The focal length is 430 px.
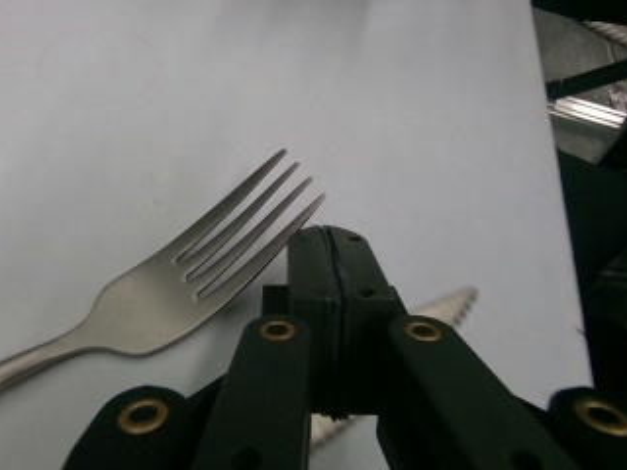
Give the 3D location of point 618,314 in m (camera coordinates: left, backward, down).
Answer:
(-0.147, -0.214, 0.038)

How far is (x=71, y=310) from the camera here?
4.04 inches

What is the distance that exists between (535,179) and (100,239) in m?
0.15

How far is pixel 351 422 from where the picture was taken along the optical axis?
0.10m

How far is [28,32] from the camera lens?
0.481 ft

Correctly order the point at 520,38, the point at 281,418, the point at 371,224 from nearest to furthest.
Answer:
the point at 281,418
the point at 371,224
the point at 520,38

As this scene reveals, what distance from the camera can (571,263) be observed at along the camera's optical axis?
141 mm

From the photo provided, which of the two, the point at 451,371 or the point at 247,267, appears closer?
the point at 451,371

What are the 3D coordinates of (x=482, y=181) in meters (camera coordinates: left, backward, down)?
(-0.059, -0.152, -0.019)

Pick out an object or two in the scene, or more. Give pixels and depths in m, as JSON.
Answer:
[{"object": "steel fork", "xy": [167, 294], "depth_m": 0.109}, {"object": "serrated knife", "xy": [447, 298], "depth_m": 0.125}]

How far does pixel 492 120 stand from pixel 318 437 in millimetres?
134

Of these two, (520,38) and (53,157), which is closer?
(53,157)

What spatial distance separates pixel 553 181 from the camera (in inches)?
6.23

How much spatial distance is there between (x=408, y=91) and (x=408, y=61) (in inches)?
0.71

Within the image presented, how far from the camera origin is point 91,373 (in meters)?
0.10

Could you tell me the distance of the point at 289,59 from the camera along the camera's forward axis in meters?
0.17

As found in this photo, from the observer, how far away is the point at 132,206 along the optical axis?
4.74 inches

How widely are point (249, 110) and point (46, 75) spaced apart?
70 mm
